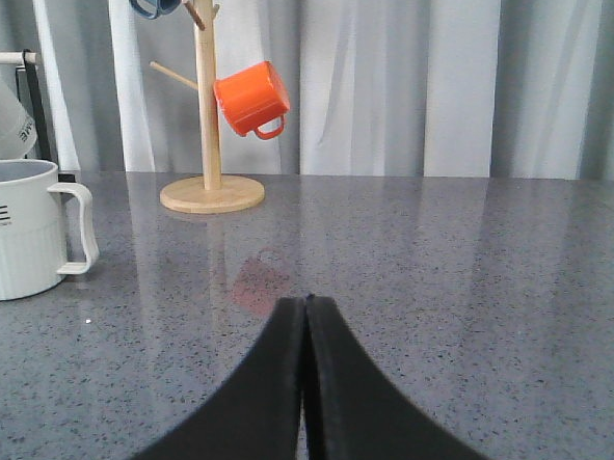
Calculate the distance from the spot at 149,159 to the spot at 437,447. (in mm) Roughly is fine. Just the number. 774
Is the distance from the camera to the spot at 149,159 smaller than the distance from the camera to the spot at 228,423? Nope.
Please report the distance between the lens and the spot at 362,357. (in mm) Roughly is fine. Just the number. 87
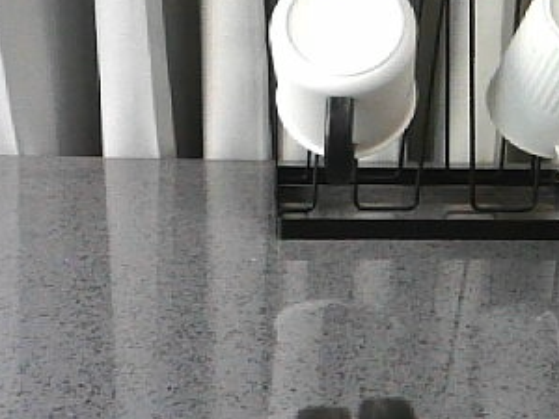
Calculate the distance from the spot at 118,105 to the spot at 550,58. (in mm) Roughly is fine. Just the number. 378
Is the distance from the camera to the spot at 118,105 smaller than the distance from the camera to the spot at 8,364? Nope.
Please report the distance between the lens and the spot at 550,58. (in mm) Roughly is fine. Just the number. 527
